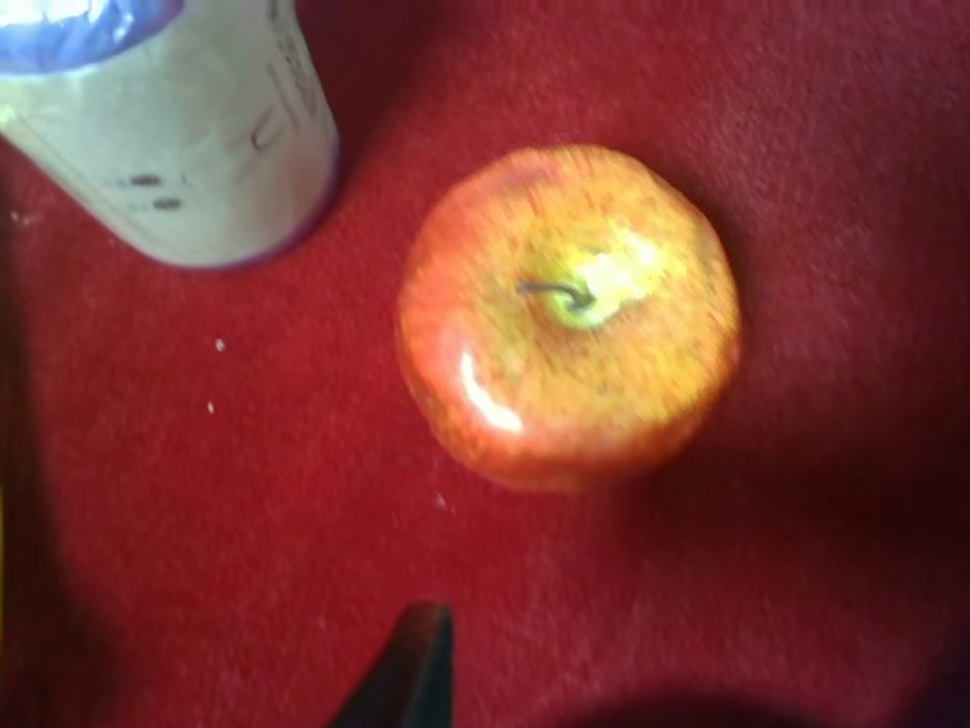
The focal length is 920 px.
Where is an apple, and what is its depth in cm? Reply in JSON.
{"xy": [567, 326], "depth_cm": 17.3}
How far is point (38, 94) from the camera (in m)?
0.150
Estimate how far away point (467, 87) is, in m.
0.248
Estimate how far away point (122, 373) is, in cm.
22.8
